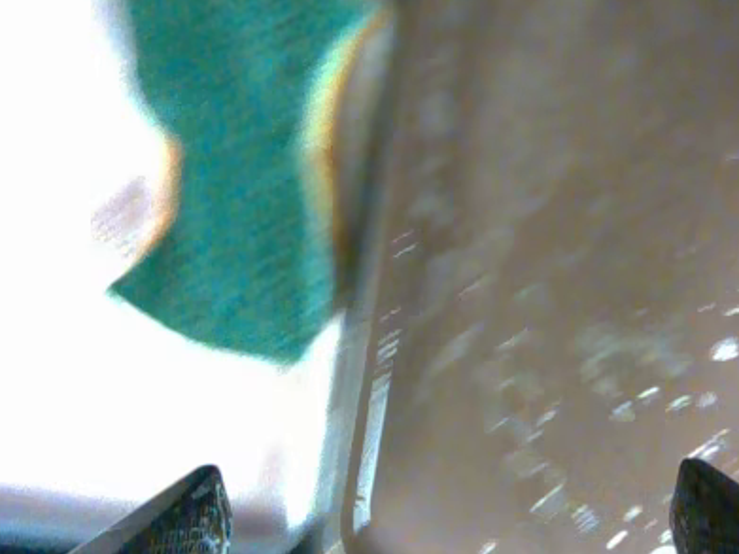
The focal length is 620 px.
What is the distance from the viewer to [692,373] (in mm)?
224

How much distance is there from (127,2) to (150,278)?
0.078 m

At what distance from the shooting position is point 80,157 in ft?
0.704

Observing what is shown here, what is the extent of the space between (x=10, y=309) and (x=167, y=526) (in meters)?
0.175

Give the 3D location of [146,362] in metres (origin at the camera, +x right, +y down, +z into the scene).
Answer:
(-0.076, 0.030, 0.226)

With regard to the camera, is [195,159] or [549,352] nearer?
[195,159]

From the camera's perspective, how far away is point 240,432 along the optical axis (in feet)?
0.752

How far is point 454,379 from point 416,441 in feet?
0.093

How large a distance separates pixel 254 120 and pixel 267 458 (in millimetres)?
122

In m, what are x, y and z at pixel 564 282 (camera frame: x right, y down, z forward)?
(0.072, 0.002, 0.220)

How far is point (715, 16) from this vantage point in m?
0.200

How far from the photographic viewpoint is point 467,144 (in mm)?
212

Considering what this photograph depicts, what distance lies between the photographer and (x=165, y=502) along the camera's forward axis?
0.083 metres

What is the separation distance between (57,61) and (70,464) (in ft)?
0.454

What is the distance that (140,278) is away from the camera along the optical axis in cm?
19.5

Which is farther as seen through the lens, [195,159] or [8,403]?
[8,403]

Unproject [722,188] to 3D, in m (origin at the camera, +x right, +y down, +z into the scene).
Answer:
(0.130, -0.033, 0.211)

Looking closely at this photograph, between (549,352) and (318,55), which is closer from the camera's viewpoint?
(318,55)

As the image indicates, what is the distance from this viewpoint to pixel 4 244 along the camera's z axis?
0.222 metres

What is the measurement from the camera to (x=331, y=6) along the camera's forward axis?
0.174 meters

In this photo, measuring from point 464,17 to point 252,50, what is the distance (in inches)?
2.89
